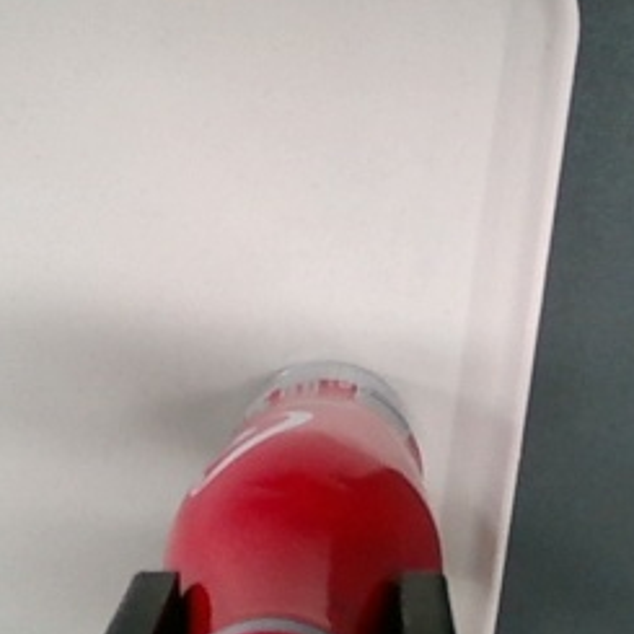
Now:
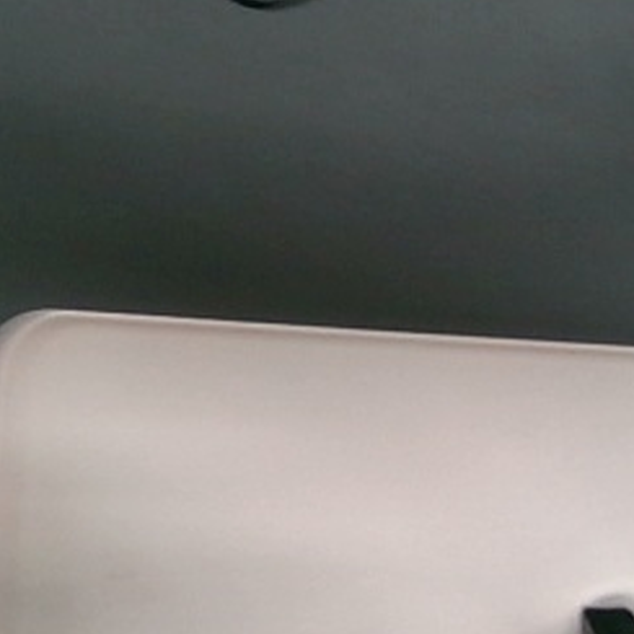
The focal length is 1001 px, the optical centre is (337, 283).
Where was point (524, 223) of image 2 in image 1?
out of view
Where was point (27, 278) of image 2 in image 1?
out of view
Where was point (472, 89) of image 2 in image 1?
out of view
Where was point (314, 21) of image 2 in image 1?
out of view
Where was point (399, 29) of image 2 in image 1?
out of view
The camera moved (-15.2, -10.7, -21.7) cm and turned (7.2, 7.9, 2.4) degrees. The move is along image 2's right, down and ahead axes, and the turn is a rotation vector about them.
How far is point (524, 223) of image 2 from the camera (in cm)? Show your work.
Same point in image 1: out of view, so can't triangulate
Depth by eye ≈ 49.9 cm
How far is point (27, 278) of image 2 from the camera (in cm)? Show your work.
Same point in image 1: out of view, so can't triangulate
Depth by eye ≈ 46.8 cm
